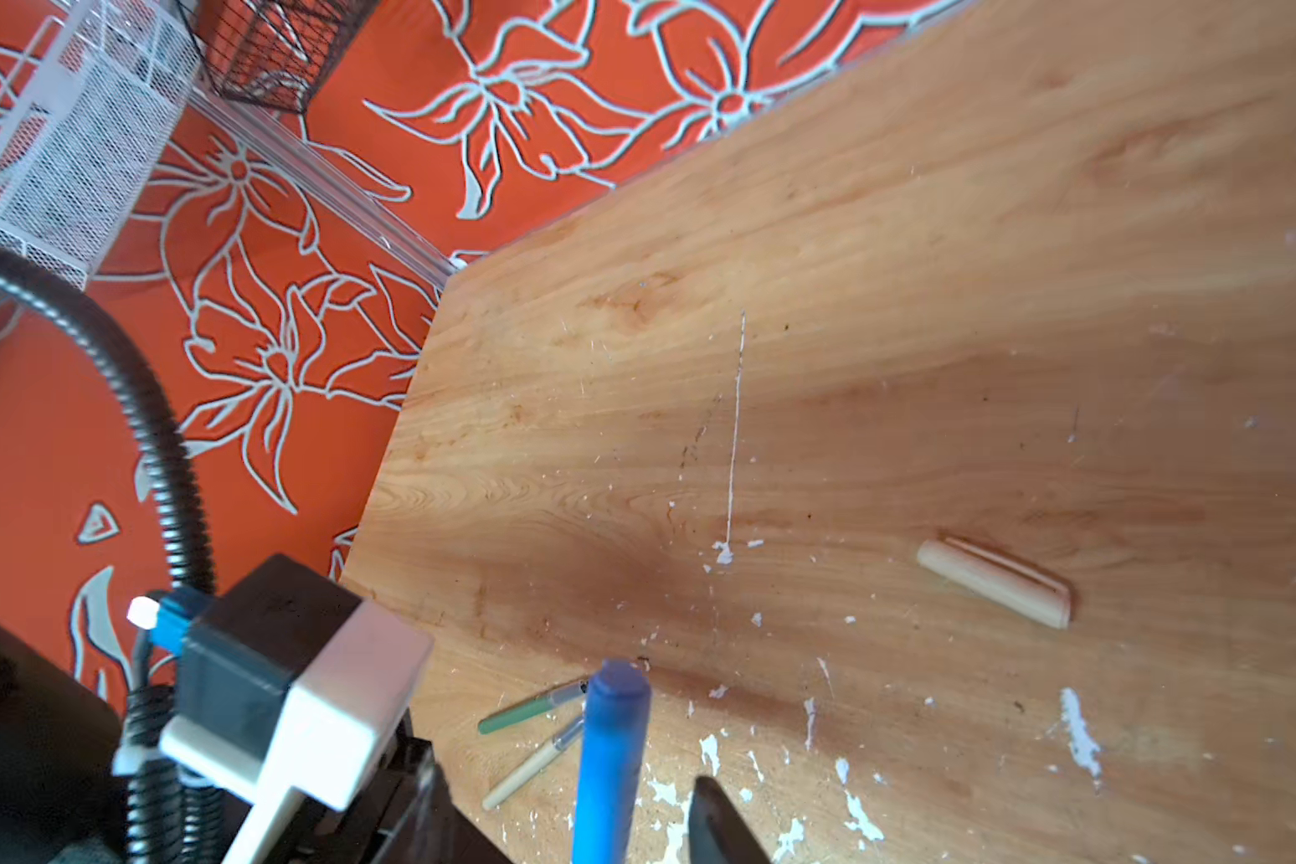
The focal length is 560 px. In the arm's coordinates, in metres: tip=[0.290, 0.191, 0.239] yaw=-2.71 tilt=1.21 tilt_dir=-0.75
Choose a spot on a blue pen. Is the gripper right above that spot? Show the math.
Blue pen: at (619, 688)
Going straight down, the gripper lands at: (630, 813)
Offset right in the image ~ 0.010 m
Offset up in the image ~ 0.016 m
Image right, in the arm's axes = (cos(yaw), sin(yaw)) = (cos(-2.71), sin(-2.71)) = (-0.908, -0.418)
Image up, in the arm's axes = (-sin(yaw), cos(yaw)) = (0.418, -0.908)
Move = offset right * image right + offset up * image up = 0.010 * (-0.908, -0.418) + 0.016 * (0.418, -0.908) = (-0.002, -0.019) m
New position = tip + move = (0.290, 0.191) + (-0.002, -0.019) = (0.288, 0.172) m
Length of the move = sqrt((-0.002)**2 + (-0.019)**2) = 0.019 m
Lined up (within 0.02 m)? 0.019 < 0.02, so yes
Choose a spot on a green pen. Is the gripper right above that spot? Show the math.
Green pen: at (552, 699)
Going straight down, the gripper lands at: (630, 813)
Offset right in the image ~ -0.219 m
Offset up in the image ~ 0.090 m
Image right, in the arm's axes = (cos(yaw), sin(yaw)) = (cos(-2.71), sin(-2.71)) = (-0.908, -0.418)
Image up, in the arm's axes = (-sin(yaw), cos(yaw)) = (0.418, -0.908)
Move = offset right * image right + offset up * image up = -0.219 * (-0.908, -0.418) + 0.090 * (0.418, -0.908) = (0.236, 0.010) m
New position = tip + move = (0.290, 0.191) + (0.236, 0.010) = (0.526, 0.201) m
Length of the move = sqrt(0.236**2 + 0.010**2) = 0.236 m
Lined up (within 0.02 m)? 0.236 >= 0.02, so no
